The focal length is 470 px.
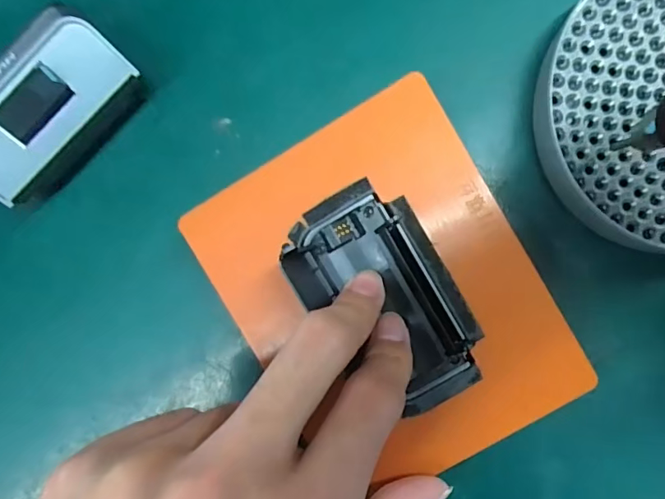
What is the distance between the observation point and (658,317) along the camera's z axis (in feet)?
0.590

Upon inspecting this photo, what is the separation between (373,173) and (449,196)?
0.098 ft

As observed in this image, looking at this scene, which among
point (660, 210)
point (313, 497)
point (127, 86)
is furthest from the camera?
point (127, 86)

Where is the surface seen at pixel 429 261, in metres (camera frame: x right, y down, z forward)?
(0.038, 0.005, 0.176)

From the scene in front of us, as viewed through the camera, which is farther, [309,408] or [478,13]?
[478,13]

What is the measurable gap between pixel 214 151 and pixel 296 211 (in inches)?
1.99

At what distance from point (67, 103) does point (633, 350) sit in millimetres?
247

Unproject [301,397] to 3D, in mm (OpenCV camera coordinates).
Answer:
(-8, 40, 123)

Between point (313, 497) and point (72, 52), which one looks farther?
point (72, 52)

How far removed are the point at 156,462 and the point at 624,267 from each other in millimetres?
183

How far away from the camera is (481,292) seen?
17.4 centimetres

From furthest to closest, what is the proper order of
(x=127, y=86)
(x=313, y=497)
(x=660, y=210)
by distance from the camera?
(x=127, y=86)
(x=660, y=210)
(x=313, y=497)

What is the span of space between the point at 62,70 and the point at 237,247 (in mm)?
91

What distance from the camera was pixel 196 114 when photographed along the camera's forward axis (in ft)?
0.675

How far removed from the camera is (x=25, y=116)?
0.191 meters

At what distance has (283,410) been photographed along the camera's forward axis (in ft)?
0.393

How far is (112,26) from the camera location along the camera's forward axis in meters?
0.207

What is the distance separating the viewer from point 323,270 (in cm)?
18.1

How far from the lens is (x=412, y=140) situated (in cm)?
17.8

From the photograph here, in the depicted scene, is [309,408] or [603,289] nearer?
[309,408]

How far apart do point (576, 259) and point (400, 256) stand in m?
0.076

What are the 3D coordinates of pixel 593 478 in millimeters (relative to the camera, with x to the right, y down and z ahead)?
(112, 98, 182)

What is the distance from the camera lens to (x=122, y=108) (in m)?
0.199
